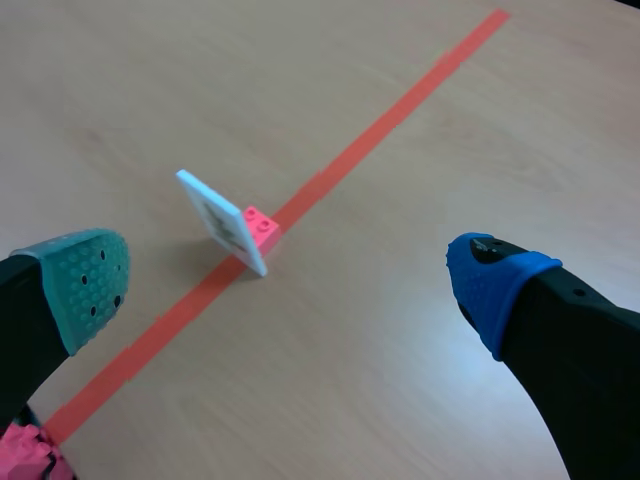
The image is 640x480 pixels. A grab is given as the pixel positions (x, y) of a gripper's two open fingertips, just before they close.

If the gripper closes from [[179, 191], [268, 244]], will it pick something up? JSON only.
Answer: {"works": true}

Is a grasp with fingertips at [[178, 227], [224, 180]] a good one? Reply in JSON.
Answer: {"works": true}

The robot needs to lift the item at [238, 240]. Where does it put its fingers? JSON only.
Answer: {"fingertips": [[203, 235], [240, 201]]}

